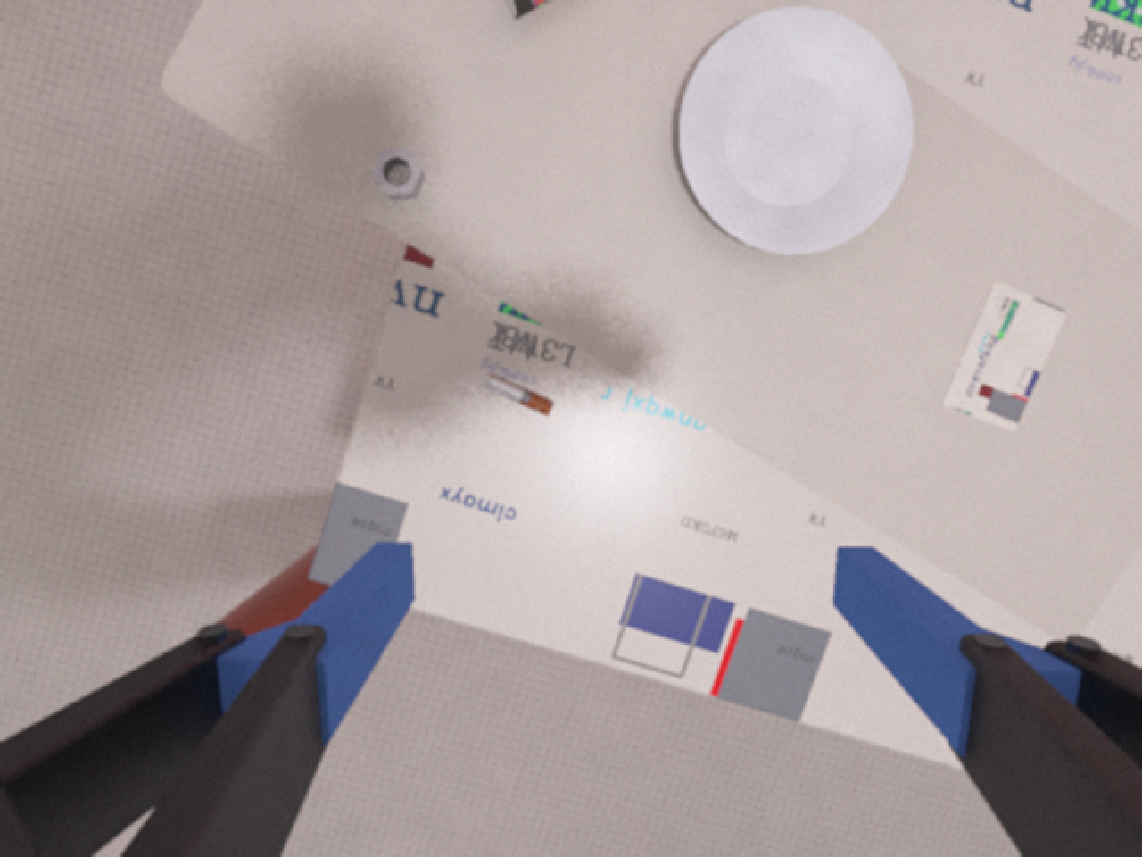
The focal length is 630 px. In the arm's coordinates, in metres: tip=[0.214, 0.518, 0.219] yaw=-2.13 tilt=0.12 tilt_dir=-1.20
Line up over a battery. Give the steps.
Battery: at (518, 395)
Where the gripper would land: (572, 447)
Error right in the picture ≈ -0.034 m
Error up in the picture ≈ 0.034 m
Picture right, in the arm's axes = (cos(yaw), sin(yaw)) = (cos(-2.13), sin(-2.13)) = (-0.531, -0.848)
Picture up, in the arm's axes = (-sin(yaw), cos(yaw)) = (0.848, -0.531)
Move = error right · picture right + error up · picture up = -0.034 · (-0.531, -0.848) + 0.034 · (0.848, -0.531) = (0.047, 0.011) m
Goal = tip + move = (0.214, 0.518) + (0.047, 0.011) = (0.261, 0.529) m
Distance to move = √(0.047² + 0.011²) = 0.048 m
Already lined up (within 0.02 m)? 0.048 ≥ 0.02, so no
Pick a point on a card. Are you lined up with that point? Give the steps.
Card: at (1003, 356)
Where the gripper would land: (572, 447)
Error right in the picture ≈ 0.284 m
Error up in the picture ≈ 0.060 m
Picture right, in the arm's axes = (cos(yaw), sin(yaw)) = (cos(-2.13), sin(-2.13)) = (-0.531, -0.848)
Picture up, in the arm's axes = (-sin(yaw), cos(yaw)) = (0.848, -0.531)
Move = error right · picture right + error up · picture up = 0.284 · (-0.531, -0.848) + 0.060 · (0.848, -0.531) = (-0.100, -0.273) m
Goal = tip + move = (0.214, 0.518) + (-0.100, -0.273) = (0.114, 0.245) m
Distance to move = √((-0.100)² + (-0.273)²) = 0.291 m
Lined up (within 0.02 m)? 0.291 ≥ 0.02, so no
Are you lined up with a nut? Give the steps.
Nut: at (388, 165)
Where the gripper would land: (572, 447)
Error right in the picture ≈ -0.113 m
Error up in the picture ≈ 0.172 m
Picture right, in the arm's axes = (cos(yaw), sin(yaw)) = (cos(-2.13), sin(-2.13)) = (-0.531, -0.848)
Picture up, in the arm's axes = (-sin(yaw), cos(yaw)) = (0.848, -0.531)
Move = error right · picture right + error up · picture up = -0.113 · (-0.531, -0.848) + 0.172 · (0.848, -0.531) = (0.206, 0.004) m
Goal = tip + move = (0.214, 0.518) + (0.206, 0.004) = (0.420, 0.522) m
Distance to move = √(0.206² + 0.004²) = 0.206 m
Lined up (within 0.02 m)? 0.206 ≥ 0.02, so no
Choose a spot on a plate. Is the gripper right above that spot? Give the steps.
Plate: at (796, 131)
Where the gripper would land: (572, 447)
Error right in the picture ≈ 0.139 m
Error up in the picture ≈ 0.199 m
Picture right, in the arm's axes = (cos(yaw), sin(yaw)) = (cos(-2.13), sin(-2.13)) = (-0.531, -0.848)
Picture up, in the arm's axes = (-sin(yaw), cos(yaw)) = (0.848, -0.531)
Move = error right · picture right + error up · picture up = 0.139 · (-0.531, -0.848) + 0.199 · (0.848, -0.531) = (0.095, -0.224) m
Goal = tip + move = (0.214, 0.518) + (0.095, -0.224) = (0.309, 0.294) m
Distance to move = √(0.095² + (-0.224)²) = 0.243 m
Lined up (within 0.02 m)? 0.243 ≥ 0.02, so no
